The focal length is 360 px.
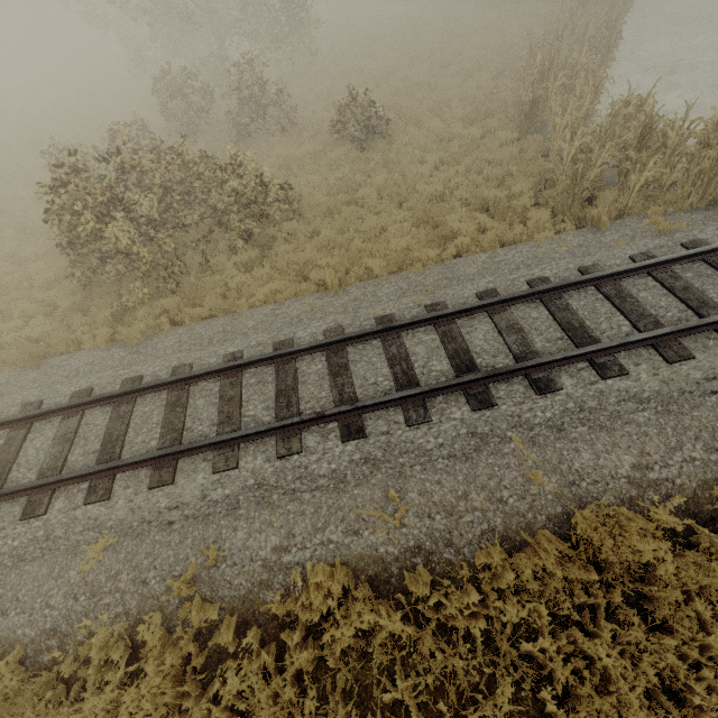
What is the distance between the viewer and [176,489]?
5539mm

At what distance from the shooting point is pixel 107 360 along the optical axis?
26.0ft

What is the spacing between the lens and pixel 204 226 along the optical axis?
11086 millimetres

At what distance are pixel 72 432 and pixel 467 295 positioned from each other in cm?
785

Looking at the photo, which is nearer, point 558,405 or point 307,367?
point 558,405

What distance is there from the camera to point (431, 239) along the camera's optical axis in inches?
354

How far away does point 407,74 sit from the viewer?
1738 cm

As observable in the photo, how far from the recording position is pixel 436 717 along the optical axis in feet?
13.3

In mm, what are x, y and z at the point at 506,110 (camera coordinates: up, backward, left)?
(9409, -13594, -5586)

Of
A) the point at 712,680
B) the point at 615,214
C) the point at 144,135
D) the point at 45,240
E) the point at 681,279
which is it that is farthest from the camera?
the point at 144,135

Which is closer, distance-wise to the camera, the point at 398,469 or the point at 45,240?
the point at 398,469

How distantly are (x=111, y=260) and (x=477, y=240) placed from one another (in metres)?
9.19

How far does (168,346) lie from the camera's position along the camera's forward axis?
7898 mm

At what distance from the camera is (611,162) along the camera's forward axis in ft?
35.6

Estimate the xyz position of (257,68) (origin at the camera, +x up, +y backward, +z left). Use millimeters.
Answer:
(11455, -14180, 4010)

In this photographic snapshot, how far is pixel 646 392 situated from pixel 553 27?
18.5 metres

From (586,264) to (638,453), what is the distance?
3.98 meters

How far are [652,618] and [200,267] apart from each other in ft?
37.6

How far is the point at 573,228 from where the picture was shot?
848 cm

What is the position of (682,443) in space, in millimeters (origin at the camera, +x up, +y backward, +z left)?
(-1163, -4930, -4444)

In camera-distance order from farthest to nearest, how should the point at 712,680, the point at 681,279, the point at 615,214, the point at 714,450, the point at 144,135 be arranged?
the point at 144,135 > the point at 615,214 > the point at 681,279 > the point at 714,450 > the point at 712,680
